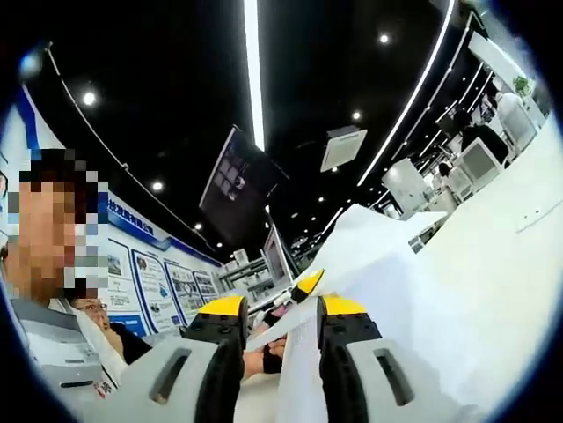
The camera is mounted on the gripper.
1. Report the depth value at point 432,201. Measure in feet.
8.4 feet
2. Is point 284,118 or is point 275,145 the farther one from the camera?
point 275,145
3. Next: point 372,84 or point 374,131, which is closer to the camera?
point 372,84
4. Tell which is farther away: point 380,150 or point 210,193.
point 380,150
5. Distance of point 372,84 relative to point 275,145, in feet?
6.8 feet
